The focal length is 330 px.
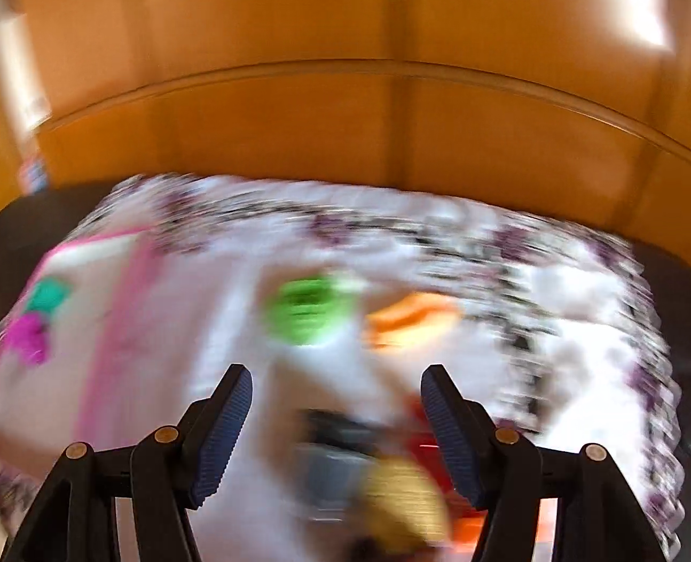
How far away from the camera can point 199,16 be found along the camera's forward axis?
0.301m

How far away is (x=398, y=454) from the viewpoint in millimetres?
203

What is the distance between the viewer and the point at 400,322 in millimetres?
255

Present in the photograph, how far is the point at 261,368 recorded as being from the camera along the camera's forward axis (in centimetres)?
24.7

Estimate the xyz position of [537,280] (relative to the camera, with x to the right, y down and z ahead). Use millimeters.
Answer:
(201, -1, 303)

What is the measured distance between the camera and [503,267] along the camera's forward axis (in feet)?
1.035

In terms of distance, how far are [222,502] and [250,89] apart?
1.528 feet

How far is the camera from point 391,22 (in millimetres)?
290

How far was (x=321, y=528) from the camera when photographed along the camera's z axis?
16.6cm

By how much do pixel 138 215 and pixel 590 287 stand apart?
0.589m

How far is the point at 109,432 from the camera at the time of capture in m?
0.196

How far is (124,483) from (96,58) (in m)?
0.638

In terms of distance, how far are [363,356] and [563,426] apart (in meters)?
0.178

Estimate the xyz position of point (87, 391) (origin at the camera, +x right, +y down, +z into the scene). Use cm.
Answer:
(-23.2, 10.0, 21.6)

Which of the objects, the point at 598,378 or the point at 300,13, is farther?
the point at 300,13

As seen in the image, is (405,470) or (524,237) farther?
(524,237)

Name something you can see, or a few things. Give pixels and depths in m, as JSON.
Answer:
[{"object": "dark grey cylinder", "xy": [338, 454], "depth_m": 0.166}]

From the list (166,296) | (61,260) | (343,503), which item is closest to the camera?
(343,503)
